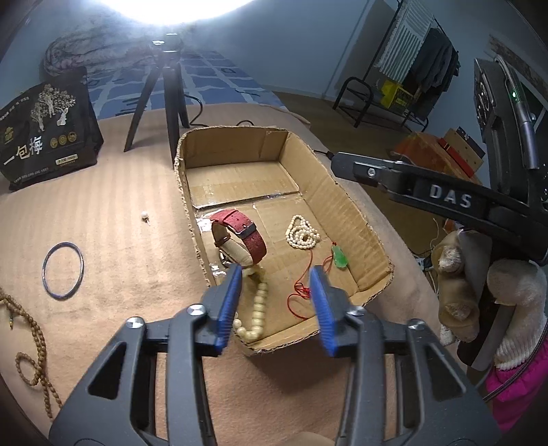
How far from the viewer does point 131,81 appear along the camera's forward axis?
49.6cm

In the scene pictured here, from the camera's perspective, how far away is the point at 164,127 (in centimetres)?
34.2

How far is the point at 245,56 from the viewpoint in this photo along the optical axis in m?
1.269

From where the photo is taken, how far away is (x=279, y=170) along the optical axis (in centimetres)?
33.4

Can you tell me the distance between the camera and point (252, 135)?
0.971ft

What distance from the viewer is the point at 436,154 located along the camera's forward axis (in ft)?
3.627

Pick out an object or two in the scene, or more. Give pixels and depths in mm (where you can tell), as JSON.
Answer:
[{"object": "tan blanket", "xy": [113, 213], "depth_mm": 209}, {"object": "red cord", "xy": [301, 292]}]

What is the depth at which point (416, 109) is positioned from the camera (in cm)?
177.0

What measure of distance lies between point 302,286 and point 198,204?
15.4cm

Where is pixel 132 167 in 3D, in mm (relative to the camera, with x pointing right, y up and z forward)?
(-217, 75, 262)

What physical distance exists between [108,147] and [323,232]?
1.269 ft

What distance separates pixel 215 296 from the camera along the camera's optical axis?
0.086 metres

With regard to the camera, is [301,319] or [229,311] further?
[301,319]

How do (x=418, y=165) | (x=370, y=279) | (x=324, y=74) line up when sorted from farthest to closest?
(x=324, y=74), (x=418, y=165), (x=370, y=279)

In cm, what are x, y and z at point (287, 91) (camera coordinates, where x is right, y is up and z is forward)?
(11.7, 114.1, 167.9)

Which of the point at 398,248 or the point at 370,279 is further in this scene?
the point at 398,248

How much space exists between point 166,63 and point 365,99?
175.8 cm

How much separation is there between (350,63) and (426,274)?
197.9 cm
